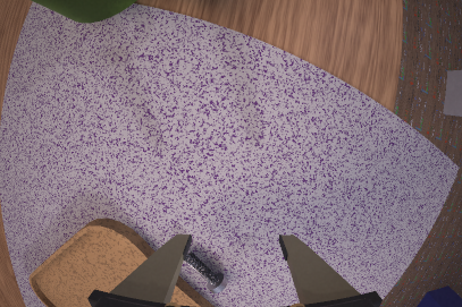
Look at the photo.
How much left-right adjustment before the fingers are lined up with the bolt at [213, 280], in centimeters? Maybe 1.4 centimeters to the left.
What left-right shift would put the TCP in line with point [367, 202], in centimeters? About 9.3 centimeters to the right, I think.
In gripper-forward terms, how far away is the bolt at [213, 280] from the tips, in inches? 0.6 inches ahead.
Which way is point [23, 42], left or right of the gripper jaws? left
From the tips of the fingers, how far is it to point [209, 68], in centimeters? 9.2 centimeters from the fingertips.
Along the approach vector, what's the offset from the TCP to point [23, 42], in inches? Looks like 0.6 inches.
